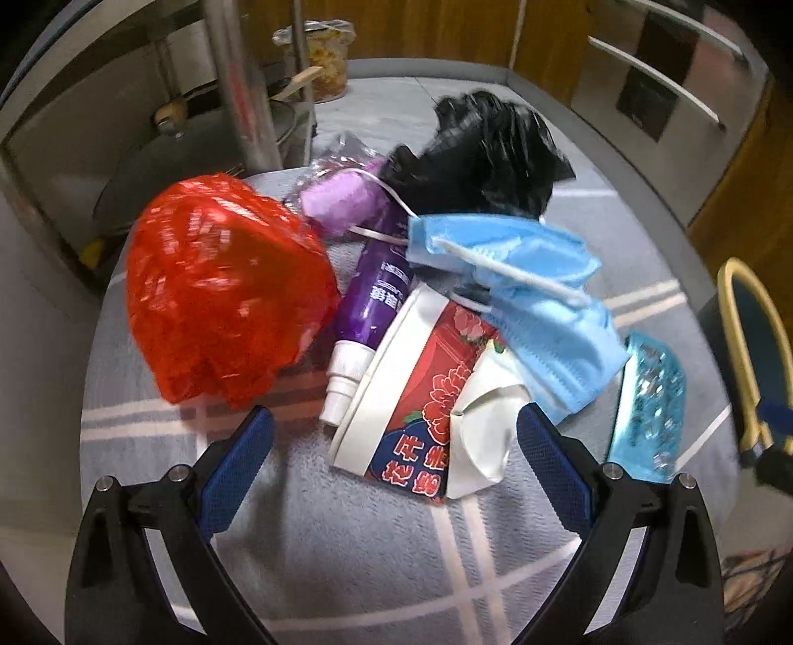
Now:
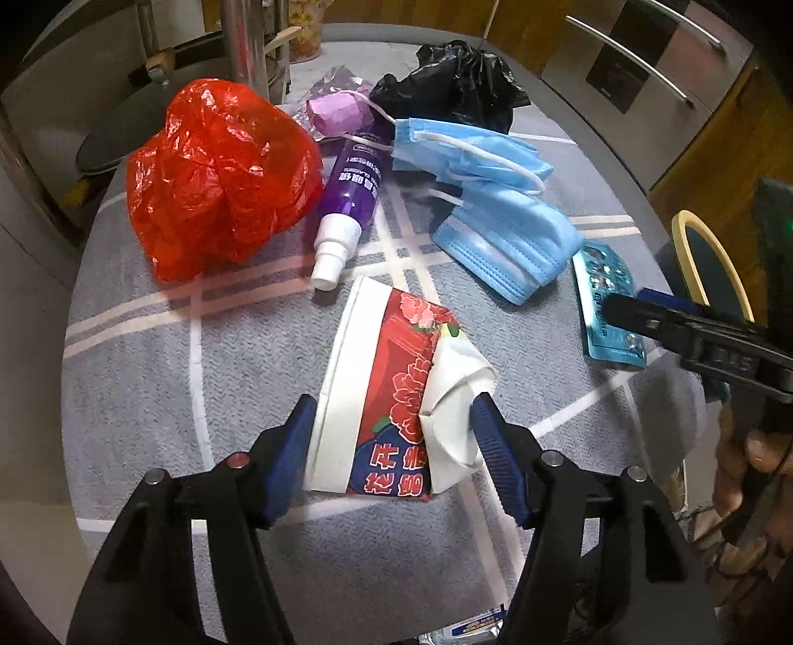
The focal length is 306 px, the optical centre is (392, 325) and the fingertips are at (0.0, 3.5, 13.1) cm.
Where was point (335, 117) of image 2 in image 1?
[336, 213]
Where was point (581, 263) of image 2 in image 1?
[633, 363]
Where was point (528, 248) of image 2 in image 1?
[563, 370]
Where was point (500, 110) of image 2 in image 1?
[537, 181]
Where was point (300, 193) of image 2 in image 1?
[302, 330]
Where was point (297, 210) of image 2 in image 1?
[300, 350]
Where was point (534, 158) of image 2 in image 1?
[578, 255]
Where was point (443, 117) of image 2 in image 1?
[470, 206]
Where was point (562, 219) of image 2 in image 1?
[605, 334]
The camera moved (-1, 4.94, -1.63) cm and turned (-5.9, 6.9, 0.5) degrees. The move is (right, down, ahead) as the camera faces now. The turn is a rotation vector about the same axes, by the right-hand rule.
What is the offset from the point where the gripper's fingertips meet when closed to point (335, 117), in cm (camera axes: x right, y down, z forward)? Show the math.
In image 1: (336, 213)
Lens distortion: too large to triangulate
Depth ≈ 13.1 cm
Right of the camera ≈ -3.0 cm
Down from the camera ≈ -10.9 cm
From the fingertips = (right, down, depth) - fingertips = (-3.0, -10.9, 13.1) - (0.0, 3.5, 13.1) = (-3.0, -14.4, 0.0) cm
If I closed now, would that point be between the fingertips? no
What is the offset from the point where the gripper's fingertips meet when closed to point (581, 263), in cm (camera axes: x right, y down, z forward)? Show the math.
In image 1: (633, 363)
Lens distortion: too large to triangulate
Depth ≈ 18.6 cm
Right of the camera ≈ 13.6 cm
Down from the camera ≈ -4.4 cm
From the fingertips = (right, down, depth) - fingertips = (13.6, -4.4, 18.6) - (0.0, 3.5, 13.1) = (13.6, -7.9, 5.5) cm
If I closed now, would that point be between the fingertips? no
